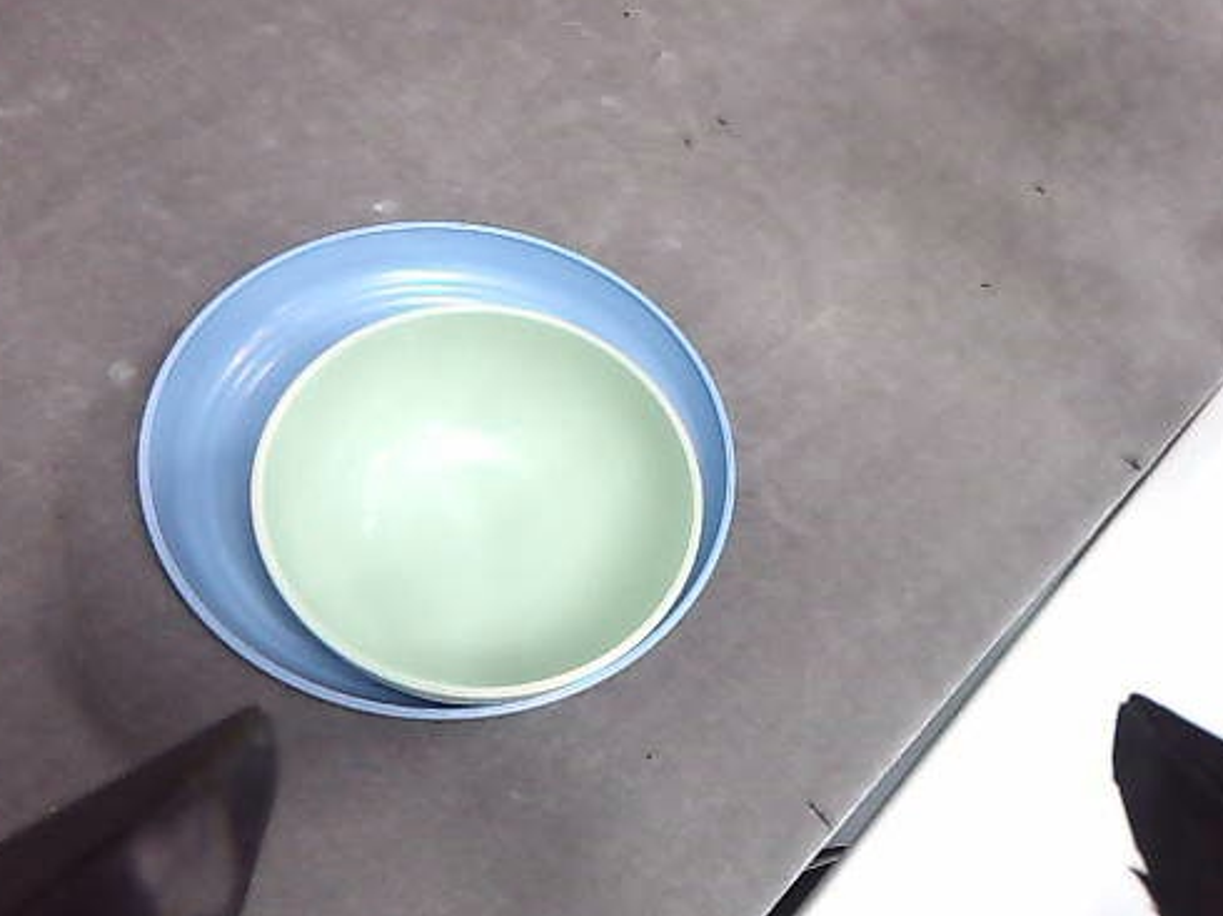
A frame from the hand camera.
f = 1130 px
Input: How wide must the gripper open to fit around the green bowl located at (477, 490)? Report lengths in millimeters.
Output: 143 mm
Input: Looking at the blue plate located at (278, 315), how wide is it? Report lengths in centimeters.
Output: 20.2 cm
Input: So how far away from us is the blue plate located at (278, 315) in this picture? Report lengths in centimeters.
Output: 41.9 cm
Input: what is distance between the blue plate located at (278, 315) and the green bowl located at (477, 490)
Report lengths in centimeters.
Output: 9.9 cm
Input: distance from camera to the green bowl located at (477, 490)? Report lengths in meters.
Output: 0.411 m
